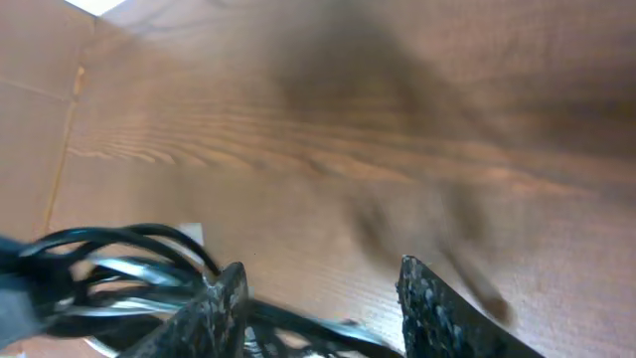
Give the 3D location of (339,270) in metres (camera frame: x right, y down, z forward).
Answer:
(0.020, 0.079, 0.272)

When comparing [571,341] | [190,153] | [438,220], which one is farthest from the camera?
[190,153]

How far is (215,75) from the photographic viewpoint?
432 mm

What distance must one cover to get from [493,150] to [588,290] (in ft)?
0.312

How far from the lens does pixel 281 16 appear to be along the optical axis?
14.56 inches

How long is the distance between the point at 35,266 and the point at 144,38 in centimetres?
61.9

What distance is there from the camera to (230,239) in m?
0.361

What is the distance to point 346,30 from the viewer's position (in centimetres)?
30.8

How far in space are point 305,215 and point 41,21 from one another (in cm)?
82.9

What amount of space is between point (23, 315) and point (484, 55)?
10.92 inches

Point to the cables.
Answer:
(110,263)

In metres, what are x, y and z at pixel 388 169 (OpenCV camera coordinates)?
(0.059, -0.006, 0.260)

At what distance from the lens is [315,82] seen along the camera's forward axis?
32.2 cm

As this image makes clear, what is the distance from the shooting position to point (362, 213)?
0.268 meters

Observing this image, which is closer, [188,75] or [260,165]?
[260,165]

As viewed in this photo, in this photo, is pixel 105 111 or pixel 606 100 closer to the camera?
pixel 606 100

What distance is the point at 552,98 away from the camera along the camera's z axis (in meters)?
0.200

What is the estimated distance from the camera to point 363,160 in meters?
0.275
